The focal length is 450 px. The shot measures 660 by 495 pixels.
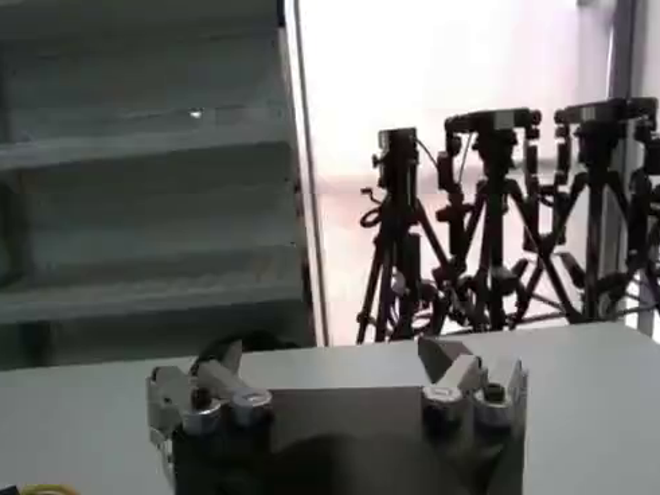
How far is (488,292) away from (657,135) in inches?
20.66

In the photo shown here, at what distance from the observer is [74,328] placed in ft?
4.689

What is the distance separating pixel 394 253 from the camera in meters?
1.151

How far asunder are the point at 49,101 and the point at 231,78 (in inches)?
22.29

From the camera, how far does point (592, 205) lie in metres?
1.187

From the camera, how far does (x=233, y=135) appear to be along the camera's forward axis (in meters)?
0.968

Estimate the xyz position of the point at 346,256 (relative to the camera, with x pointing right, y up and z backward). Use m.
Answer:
(0.056, -0.031, -1.579)

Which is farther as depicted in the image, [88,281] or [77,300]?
[88,281]

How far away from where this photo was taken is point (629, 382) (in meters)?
0.428

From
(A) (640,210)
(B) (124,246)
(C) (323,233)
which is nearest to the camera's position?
(A) (640,210)

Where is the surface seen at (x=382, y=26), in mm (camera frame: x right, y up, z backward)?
(169, 715, -1453)

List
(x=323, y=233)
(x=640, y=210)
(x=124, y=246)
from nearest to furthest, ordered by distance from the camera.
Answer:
(x=640, y=210) < (x=124, y=246) < (x=323, y=233)

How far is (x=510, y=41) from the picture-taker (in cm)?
149.6

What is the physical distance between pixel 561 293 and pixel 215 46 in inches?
48.00

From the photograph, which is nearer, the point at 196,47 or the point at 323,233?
the point at 196,47

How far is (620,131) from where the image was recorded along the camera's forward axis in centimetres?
113.4

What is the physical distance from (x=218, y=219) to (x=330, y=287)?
1.552 feet

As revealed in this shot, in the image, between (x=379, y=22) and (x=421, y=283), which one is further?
(x=379, y=22)

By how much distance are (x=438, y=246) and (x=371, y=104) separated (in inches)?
23.20

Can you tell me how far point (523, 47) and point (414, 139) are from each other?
2.587 feet

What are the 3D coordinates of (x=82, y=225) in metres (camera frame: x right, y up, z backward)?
(-0.781, 0.070, -1.386)

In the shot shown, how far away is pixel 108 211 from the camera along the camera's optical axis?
4.516 feet

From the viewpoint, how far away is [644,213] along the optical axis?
3.462 ft
